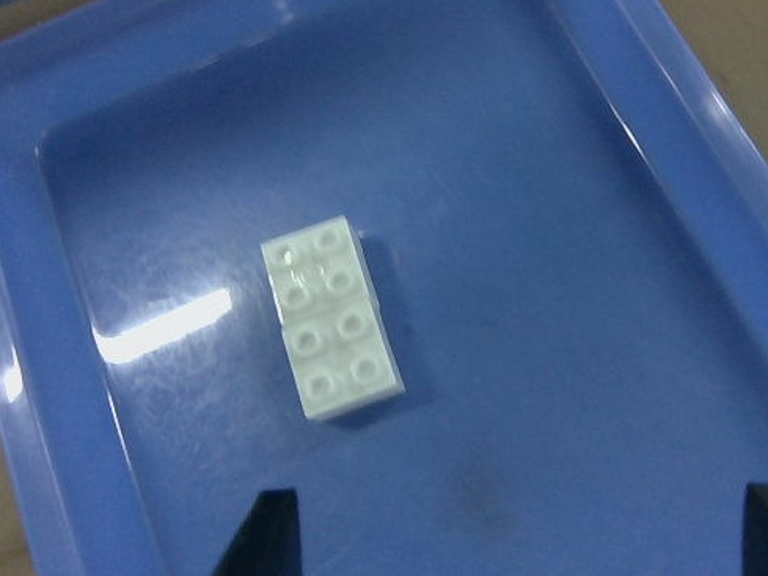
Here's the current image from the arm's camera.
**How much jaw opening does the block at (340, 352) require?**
It's about 34 millimetres across.

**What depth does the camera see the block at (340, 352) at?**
Roughly 245 millimetres from the viewpoint.

